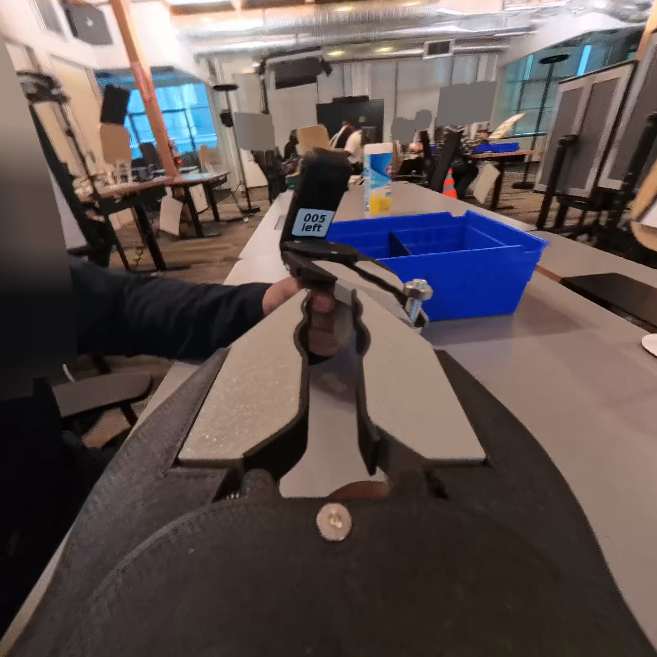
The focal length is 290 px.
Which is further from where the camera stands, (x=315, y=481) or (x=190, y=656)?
(x=315, y=481)

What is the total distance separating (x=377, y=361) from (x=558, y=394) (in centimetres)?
28.3

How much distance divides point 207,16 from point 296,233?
21.016ft

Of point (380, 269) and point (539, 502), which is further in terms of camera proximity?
point (380, 269)

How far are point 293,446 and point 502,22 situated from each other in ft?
24.67

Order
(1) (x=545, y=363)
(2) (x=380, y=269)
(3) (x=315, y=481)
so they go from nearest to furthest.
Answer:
(3) (x=315, y=481) < (2) (x=380, y=269) < (1) (x=545, y=363)

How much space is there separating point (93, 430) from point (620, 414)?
171.8 cm

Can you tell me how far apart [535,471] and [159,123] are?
5690 millimetres

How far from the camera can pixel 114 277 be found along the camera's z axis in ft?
1.21

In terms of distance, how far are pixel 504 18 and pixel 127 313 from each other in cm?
740.4

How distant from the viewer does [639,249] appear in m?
1.96

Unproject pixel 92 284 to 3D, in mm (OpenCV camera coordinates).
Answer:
(-276, -52, 348)

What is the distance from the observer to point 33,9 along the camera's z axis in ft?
11.58

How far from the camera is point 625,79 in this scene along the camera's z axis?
0.69 m

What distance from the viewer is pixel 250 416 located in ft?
0.24

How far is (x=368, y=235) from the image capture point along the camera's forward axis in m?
0.53

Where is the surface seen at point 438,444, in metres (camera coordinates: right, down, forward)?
(0.025, 0.026, 0.067)

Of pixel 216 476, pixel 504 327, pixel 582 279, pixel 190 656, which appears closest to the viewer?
pixel 190 656

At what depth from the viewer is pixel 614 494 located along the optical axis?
20.2 cm

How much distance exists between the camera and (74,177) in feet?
7.57

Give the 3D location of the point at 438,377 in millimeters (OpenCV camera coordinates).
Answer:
(32, 14, 84)

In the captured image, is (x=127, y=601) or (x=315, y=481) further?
(x=315, y=481)

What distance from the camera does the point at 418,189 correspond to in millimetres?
1386
